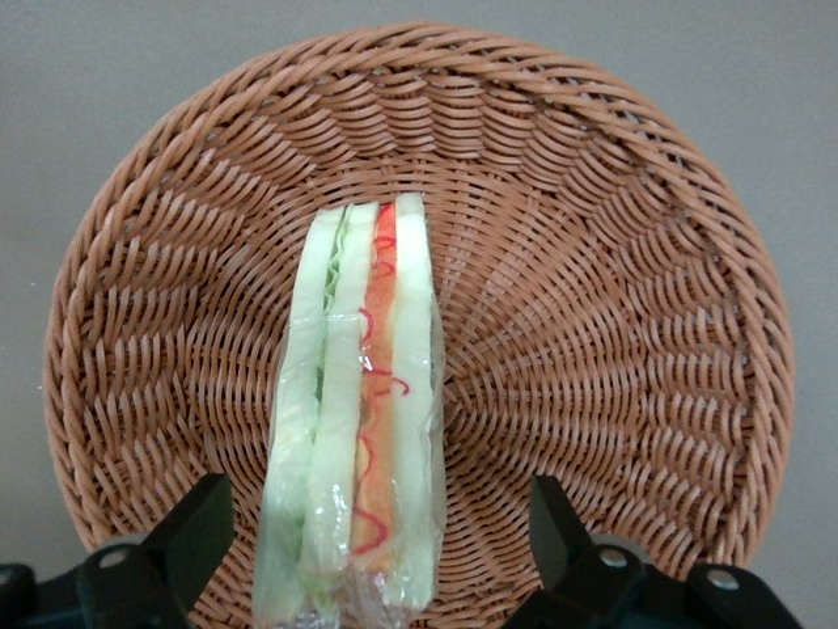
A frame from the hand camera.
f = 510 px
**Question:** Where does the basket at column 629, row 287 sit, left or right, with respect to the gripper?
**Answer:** Right, as far as I can tell.

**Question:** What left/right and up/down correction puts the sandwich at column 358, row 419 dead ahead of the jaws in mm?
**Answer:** Shift 7 millimetres left and 25 millimetres up.

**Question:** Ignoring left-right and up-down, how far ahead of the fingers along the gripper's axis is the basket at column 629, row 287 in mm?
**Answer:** Approx. 77 millimetres.

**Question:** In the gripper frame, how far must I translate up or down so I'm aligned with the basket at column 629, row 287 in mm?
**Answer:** Offset is 56 millimetres up.

